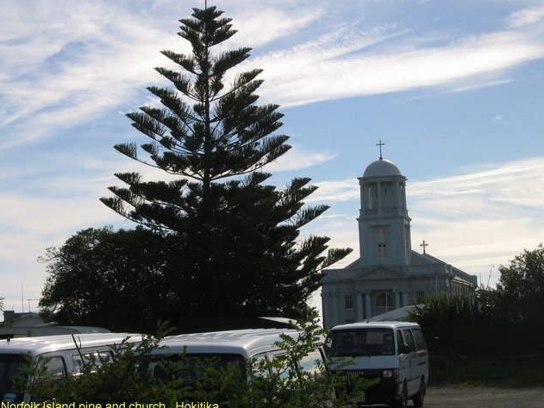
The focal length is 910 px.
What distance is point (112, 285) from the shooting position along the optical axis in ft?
129

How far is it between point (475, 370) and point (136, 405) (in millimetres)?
20897

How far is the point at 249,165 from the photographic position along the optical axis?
35812mm

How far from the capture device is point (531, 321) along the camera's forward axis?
27736 mm

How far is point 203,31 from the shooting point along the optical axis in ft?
119

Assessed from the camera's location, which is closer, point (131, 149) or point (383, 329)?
point (383, 329)

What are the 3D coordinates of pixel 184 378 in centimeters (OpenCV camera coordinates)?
(-67, 134, 700)

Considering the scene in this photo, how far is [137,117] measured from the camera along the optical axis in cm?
3519

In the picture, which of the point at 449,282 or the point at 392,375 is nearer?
the point at 392,375

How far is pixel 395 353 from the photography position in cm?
1509

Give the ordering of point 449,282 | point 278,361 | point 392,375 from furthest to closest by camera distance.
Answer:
point 449,282, point 392,375, point 278,361

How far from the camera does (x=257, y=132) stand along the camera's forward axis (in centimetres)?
3556

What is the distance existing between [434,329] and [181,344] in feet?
68.1

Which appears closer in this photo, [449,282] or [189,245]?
[189,245]

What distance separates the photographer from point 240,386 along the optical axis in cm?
533

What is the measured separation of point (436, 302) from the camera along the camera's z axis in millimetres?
28220

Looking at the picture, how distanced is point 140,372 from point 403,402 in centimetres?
1032

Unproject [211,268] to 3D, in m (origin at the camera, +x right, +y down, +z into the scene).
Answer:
(-2.35, 2.52, 35.50)

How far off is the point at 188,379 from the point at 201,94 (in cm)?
3115

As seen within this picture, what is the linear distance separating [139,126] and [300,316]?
1184 inches

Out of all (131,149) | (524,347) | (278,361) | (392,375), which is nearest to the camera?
(278,361)

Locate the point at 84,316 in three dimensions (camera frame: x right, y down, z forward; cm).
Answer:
(-814, 487, 3963)

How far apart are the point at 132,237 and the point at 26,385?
102 ft
